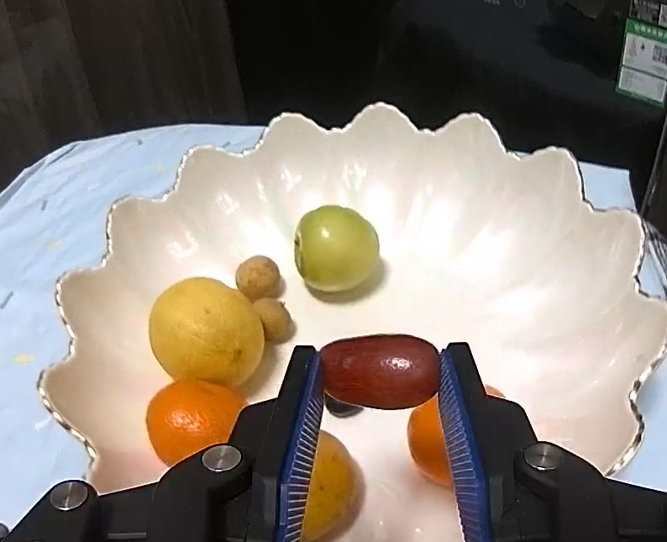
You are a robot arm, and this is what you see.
Query: Of pixel <511, 388> and pixel <512, 410>, which one is farther from the camera?
(A) pixel <512, 410> (B) pixel <511, 388>
Result: B
Query: So which is further, pixel <365, 54> or pixel <598, 116>?
(A) pixel <598, 116> (B) pixel <365, 54>
Result: B
Query: I need to know: is pixel <589, 269> over 0.5 metres from the camera?
(A) Yes (B) No
Result: B
Query: Is pixel <310, 304> nearer than 0.6 metres to the camera or not?
(A) No (B) Yes
Result: B
Query: Find the depth of pixel <174, 201>.
(A) 0.300 metres (B) 0.183 metres
Result: A
Query: How far is pixel <365, 54> from pixel <310, 304>?
(A) 0.878 metres (B) 0.562 metres (C) 0.360 metres (D) 0.230 metres
Result: C
